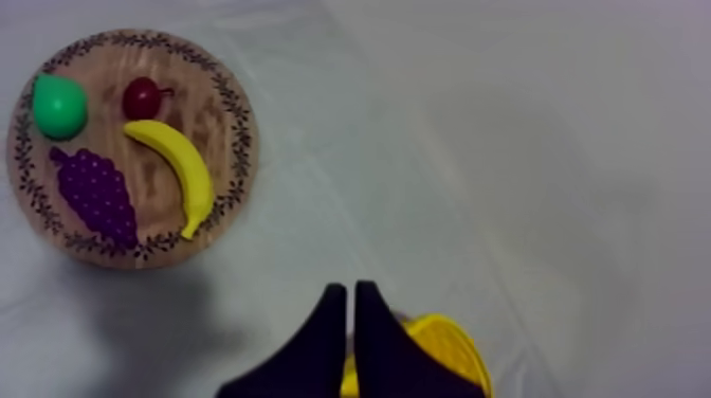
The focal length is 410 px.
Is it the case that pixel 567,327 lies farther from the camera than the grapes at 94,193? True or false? true
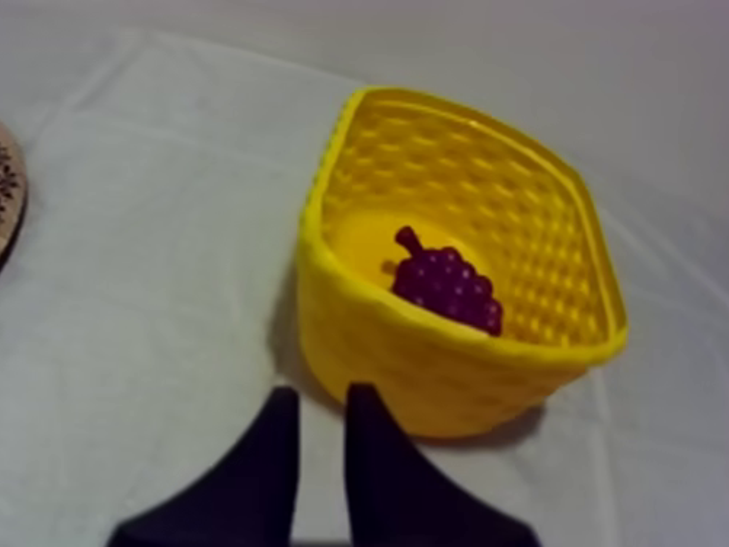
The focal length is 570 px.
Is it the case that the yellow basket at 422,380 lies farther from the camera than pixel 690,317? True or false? false
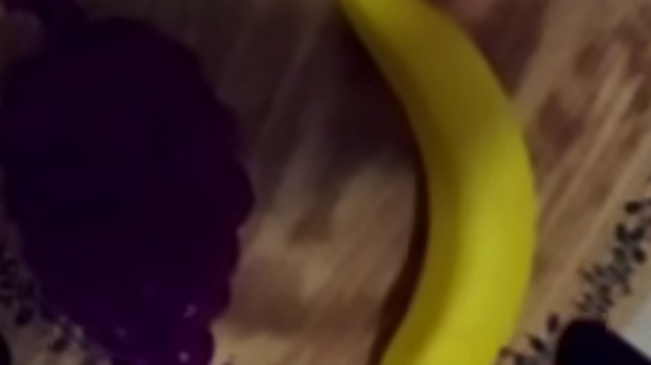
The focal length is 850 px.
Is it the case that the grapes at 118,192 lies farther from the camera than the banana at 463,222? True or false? false
